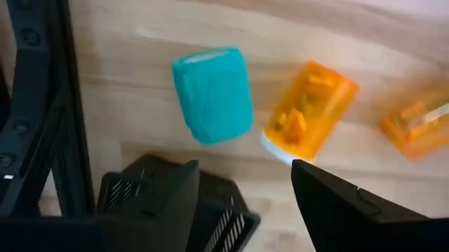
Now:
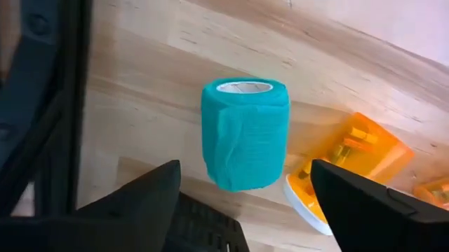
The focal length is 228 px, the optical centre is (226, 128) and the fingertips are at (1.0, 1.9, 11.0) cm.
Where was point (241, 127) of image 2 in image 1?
[203, 85]
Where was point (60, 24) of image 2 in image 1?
[47, 33]
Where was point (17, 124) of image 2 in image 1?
[31, 121]
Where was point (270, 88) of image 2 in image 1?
[226, 53]
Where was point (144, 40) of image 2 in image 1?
[118, 36]
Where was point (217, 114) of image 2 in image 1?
[183, 80]
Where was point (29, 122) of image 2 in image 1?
[39, 118]
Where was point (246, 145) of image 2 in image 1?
[214, 102]
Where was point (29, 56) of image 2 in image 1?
[28, 64]
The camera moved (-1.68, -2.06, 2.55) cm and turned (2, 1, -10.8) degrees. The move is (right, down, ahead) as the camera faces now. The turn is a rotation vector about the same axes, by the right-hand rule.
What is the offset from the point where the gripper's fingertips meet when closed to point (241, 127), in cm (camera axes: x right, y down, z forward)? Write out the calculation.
Same point in image 1: (203, 85)
Lens distortion: small
With the camera's turn undone = (203, 85) rotated by (-2, -1, 10.8) degrees = (207, 89)
Parallax in y = 89 - 127 = -38 px
Pixels from centre = 89 - 128 = -39 px
Depth = (focal length * move down - pixels from centre * move ahead) / parallax = (228 * (-2.06) - (-39) * 2.55) / (-38) = (-469.68 - (-99.45)) / (-38) = -370.23 / (-38) = 9.7 cm
Right of the camera = (x - centre x) * depth / focal length = (241 - 226) * 9.7 / 228 = 0.6 cm
Down from the camera = (y - centre y) * depth / focal length = (127 - 128) * 9.7 / 228 = 0.0 cm
From the fingertips = (right, down, depth) - fingertips = (0.6, 0.0, 9.7) - (1.0, 1.9, 11.0) = (-0.4, -1.9, -1.3) cm
Between the fingers? no
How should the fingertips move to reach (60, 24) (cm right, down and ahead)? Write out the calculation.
Same point in image 1: (47, 33)
Lens distortion: small
With the camera's turn undone = (47, 33) rotated by (-2, -1, 10.8) degrees = (64, 9)
Parallax in y = 9 - 24 = -15 px
Pixels from centre = 9 - 128 = -119 px
Depth = (focal length * move down - pixels from centre * move ahead) / parallax = (228 * (-2.06) - (-119) * 2.55) / (-15) = (-469.68 - (-303.45)) / (-15) = -166.23 / (-15) = 11.1 cm
Right of the camera ≈ -8.2 cm
Down from the camera ≈ -5.2 cm
From the fingertips = (right, down, depth) - fingertips = (-8.2, -5.2, 11.1) - (1.0, 1.9, 11.0) = (-9.2, -7.1, 0.1) cm
Between the fingers? no
